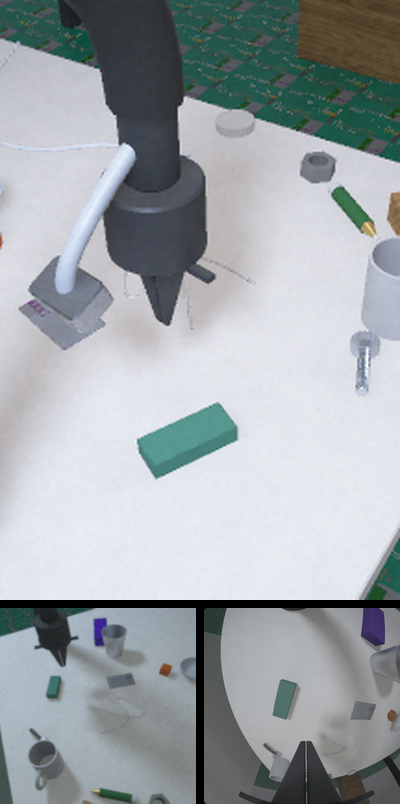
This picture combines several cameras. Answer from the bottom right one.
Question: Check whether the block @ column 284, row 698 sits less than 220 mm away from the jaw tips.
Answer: Yes.

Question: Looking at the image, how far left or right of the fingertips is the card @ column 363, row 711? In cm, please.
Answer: Maybe 16.3 cm to the right.

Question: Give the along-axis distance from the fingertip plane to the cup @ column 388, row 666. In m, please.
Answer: I'd say 0.038 m.

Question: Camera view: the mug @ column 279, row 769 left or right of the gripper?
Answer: My answer: left.

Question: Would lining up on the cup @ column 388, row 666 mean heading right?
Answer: Yes.

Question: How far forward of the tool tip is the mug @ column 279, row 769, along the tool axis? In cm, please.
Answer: I'd say 5.2 cm.

